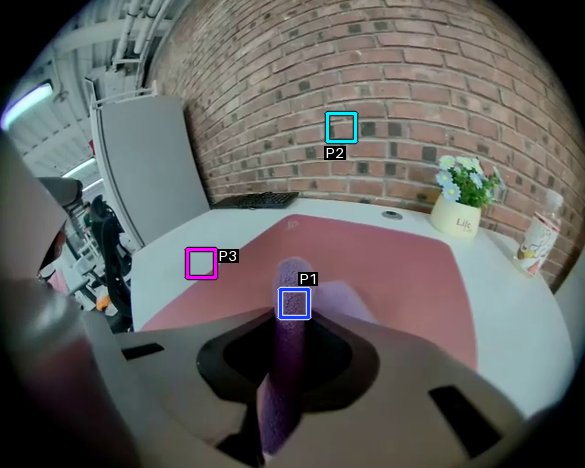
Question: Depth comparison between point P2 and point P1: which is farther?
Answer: point P2

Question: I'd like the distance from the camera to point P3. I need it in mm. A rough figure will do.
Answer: 260

